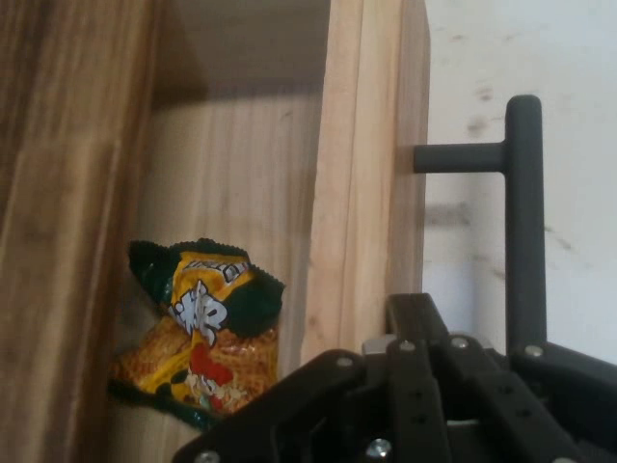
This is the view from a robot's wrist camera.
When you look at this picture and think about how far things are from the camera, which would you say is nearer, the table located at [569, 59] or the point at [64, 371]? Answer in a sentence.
Of the table located at [569, 59] and the point at [64, 371], the one in front from the camera's view is the point at [64, 371].
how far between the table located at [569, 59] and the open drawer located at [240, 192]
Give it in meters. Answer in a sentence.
The vector from the table located at [569, 59] to the open drawer located at [240, 192] has a length of 0.194 meters.
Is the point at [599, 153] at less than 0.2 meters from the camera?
no
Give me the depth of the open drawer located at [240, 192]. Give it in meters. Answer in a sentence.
The open drawer located at [240, 192] appears at a camera distance of 0.342 meters.
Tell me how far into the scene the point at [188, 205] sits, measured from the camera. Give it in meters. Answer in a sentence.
The range from the camera to the point at [188, 205] is 0.347 meters.
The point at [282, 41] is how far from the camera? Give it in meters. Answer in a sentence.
The point at [282, 41] lies at roughly 0.299 meters from the camera.
